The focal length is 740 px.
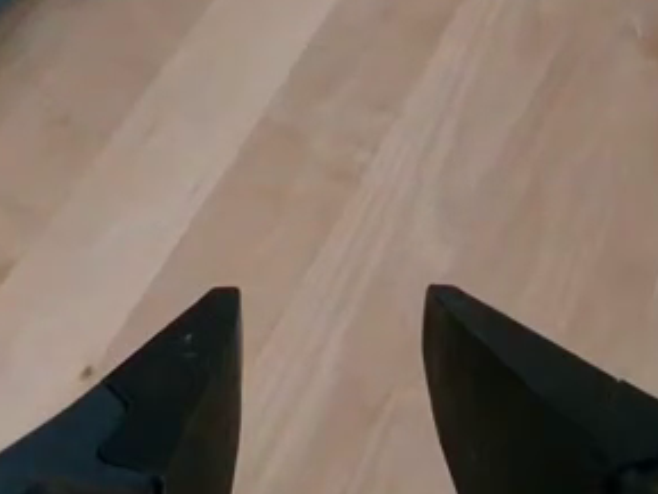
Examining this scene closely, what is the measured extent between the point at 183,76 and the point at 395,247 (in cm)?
11.1

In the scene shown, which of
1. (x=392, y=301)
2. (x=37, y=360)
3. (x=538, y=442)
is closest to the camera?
(x=538, y=442)

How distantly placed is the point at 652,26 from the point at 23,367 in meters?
0.298

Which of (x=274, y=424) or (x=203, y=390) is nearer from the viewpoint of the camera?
(x=203, y=390)

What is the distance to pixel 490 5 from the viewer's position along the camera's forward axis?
32.8 centimetres

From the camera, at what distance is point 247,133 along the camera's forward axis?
0.292 metres

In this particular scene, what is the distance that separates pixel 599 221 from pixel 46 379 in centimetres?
21.5

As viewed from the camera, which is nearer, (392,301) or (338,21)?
(392,301)

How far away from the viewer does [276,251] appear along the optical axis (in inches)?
10.89

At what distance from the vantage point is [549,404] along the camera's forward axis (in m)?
0.071

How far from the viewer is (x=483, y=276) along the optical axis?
28.4cm

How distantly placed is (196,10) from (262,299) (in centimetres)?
13.2

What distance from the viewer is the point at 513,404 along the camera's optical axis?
0.257 ft

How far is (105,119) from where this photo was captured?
28.7 centimetres

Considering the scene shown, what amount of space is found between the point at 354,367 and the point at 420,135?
9.9 cm

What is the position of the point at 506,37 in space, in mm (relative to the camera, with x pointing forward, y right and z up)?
(323, 76, 91)

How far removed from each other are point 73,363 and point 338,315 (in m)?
0.095

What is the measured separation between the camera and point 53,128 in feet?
0.928

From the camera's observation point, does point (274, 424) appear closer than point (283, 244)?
Yes

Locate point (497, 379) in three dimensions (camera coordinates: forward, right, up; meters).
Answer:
(0.081, 0.018, -0.014)

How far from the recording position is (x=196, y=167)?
11.20 inches

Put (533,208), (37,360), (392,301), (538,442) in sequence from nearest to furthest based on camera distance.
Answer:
(538,442) < (37,360) < (392,301) < (533,208)

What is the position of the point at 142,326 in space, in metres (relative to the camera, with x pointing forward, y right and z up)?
(0.261, -0.067, -0.028)
